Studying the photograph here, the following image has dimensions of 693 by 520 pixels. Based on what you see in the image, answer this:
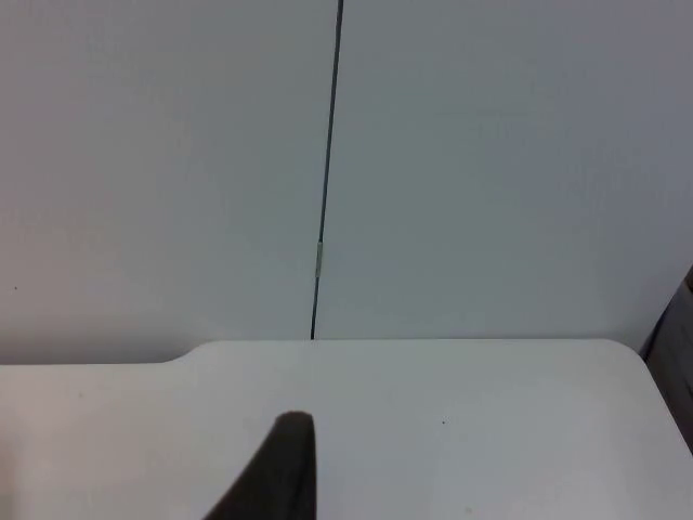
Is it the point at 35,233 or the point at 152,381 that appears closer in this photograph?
the point at 35,233

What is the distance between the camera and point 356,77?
0.53 m

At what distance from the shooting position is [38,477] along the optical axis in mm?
592

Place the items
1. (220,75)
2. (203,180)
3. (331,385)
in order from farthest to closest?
(331,385) > (203,180) > (220,75)

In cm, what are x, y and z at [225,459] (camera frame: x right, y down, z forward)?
(-11.2, 17.0, 62.2)

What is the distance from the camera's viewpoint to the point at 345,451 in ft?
2.10

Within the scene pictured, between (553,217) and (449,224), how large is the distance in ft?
0.34

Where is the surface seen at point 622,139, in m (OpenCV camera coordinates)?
(0.248, -0.125, 0.598)

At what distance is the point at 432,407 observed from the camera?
68.8cm

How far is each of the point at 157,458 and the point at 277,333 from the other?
0.19 m

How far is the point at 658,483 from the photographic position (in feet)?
2.12

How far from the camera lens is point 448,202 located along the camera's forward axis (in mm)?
628

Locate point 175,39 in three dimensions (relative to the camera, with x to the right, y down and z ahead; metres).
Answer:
(-0.126, -0.178, 0.494)

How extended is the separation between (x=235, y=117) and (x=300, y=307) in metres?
0.23

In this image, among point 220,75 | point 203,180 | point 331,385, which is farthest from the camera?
point 331,385

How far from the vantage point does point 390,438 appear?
656 millimetres

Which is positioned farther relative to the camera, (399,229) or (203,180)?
(399,229)

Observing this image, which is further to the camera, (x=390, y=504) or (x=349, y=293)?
(x=349, y=293)

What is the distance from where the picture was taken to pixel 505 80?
0.55 metres

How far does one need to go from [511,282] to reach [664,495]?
0.25 m

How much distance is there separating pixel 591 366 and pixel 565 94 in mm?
333

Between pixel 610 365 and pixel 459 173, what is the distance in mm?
316

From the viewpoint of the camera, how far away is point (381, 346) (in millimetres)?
746
